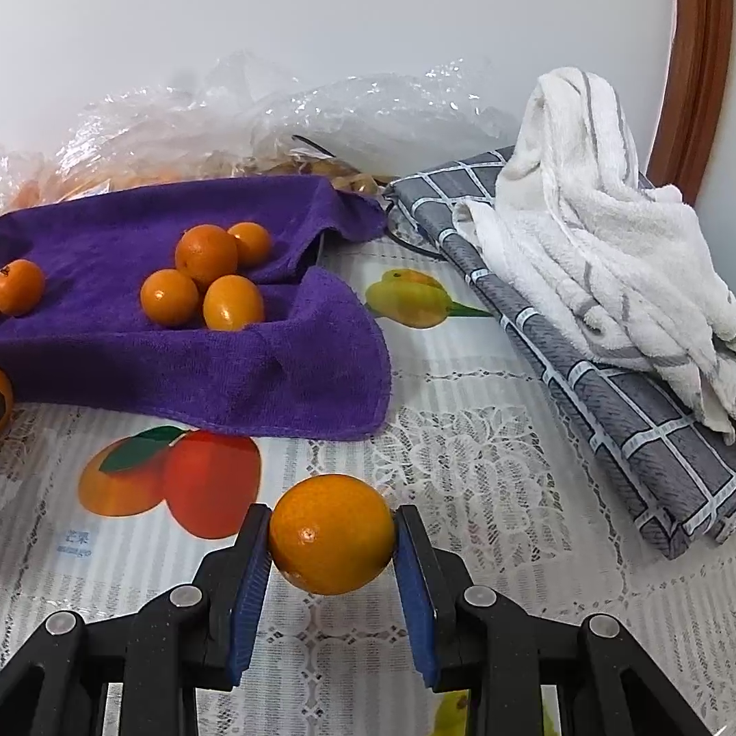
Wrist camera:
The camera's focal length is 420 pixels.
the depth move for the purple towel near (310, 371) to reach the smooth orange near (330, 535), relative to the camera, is closer
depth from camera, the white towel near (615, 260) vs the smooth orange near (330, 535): farther
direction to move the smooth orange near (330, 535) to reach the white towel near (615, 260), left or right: right
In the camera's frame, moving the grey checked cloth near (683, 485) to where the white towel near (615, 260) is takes 0.0cm to the left, 10.8cm up and 4.3cm forward.
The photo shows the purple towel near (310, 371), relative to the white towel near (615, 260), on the left.
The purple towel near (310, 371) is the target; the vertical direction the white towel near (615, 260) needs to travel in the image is down.
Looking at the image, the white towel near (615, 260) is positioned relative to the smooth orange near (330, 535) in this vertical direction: up.
